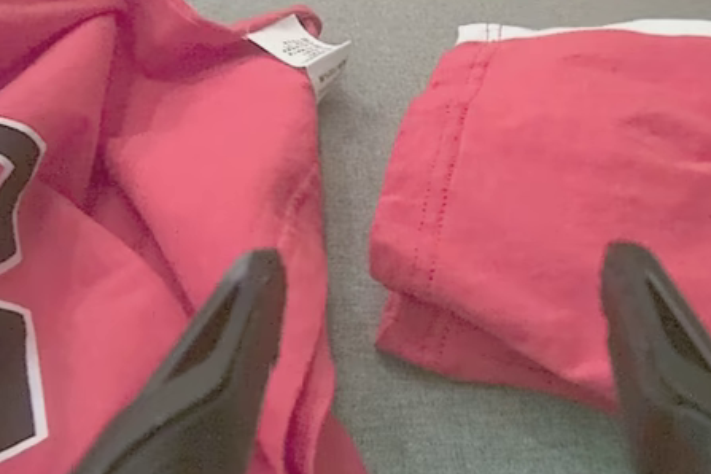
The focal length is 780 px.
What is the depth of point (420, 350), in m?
0.215
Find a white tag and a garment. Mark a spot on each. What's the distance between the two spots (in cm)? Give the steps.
White tag: pixel (283, 38), depth ≈ 29.7 cm
Garment: pixel (694, 139), depth ≈ 24.3 cm
Gap across the image ≈ 14.4 cm
Depth gap = 29.7 - 24.3 = 5.4 cm
Total distance = √(gap across the image² + depth gap²) = √(14.4² + 5.4²) = 15.4 cm
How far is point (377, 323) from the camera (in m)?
0.229
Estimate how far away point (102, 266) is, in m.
0.208
